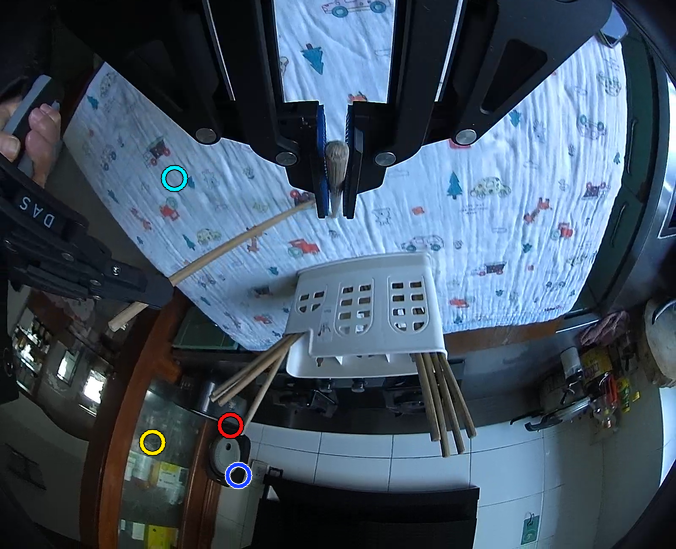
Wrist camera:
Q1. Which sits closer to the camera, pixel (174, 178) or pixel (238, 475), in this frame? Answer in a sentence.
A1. Pixel (174, 178) is in front.

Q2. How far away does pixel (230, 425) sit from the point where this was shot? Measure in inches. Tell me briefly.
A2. Approximately 36.5 inches.

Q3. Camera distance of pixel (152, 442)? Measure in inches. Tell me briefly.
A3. Roughly 30.1 inches from the viewpoint.

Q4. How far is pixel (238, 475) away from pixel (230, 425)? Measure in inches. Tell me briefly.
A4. 9.5 inches

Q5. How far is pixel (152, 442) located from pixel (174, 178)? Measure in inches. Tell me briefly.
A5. Close to 45.9 inches.

